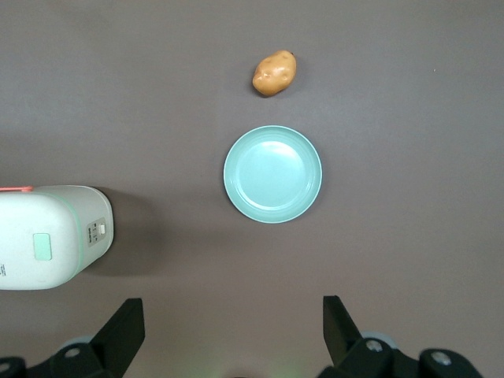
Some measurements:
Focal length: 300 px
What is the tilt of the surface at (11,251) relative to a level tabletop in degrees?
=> 1
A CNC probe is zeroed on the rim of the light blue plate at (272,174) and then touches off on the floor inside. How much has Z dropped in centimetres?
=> 1.5
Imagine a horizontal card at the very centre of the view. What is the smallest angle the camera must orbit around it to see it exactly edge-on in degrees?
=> 83
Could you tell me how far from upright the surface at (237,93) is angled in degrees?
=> 90
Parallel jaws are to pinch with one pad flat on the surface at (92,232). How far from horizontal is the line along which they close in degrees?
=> 2
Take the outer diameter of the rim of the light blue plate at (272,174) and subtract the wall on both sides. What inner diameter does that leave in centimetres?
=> 18.4
